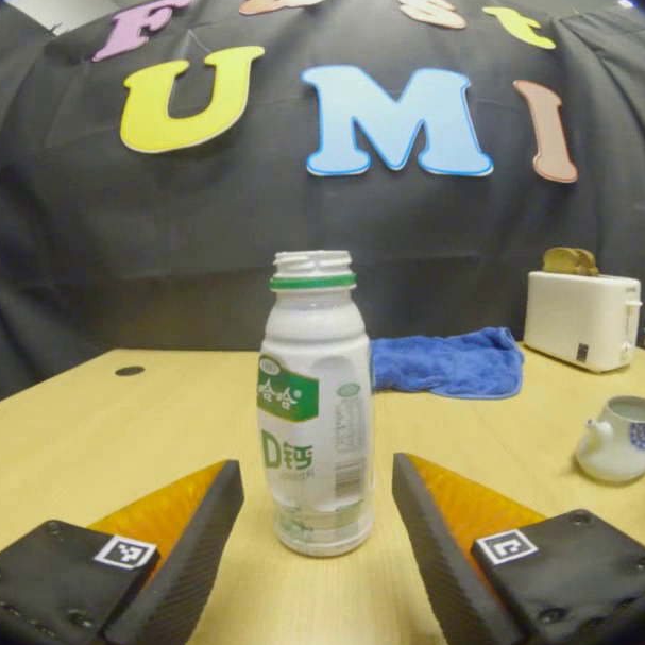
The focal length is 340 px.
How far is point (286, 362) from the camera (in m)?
0.146
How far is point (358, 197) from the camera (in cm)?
59.1
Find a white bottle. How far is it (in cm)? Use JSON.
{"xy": [313, 390], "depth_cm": 14.4}
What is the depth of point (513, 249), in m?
0.582
